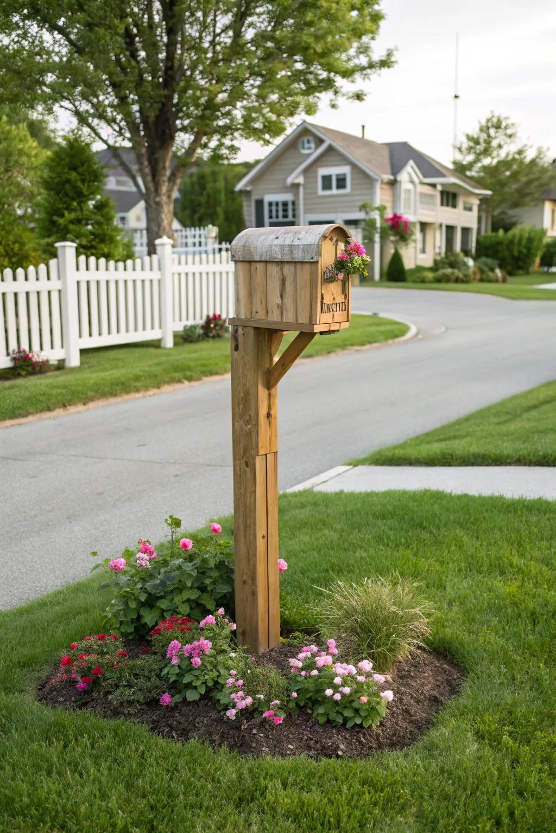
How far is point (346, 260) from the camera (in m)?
3.387
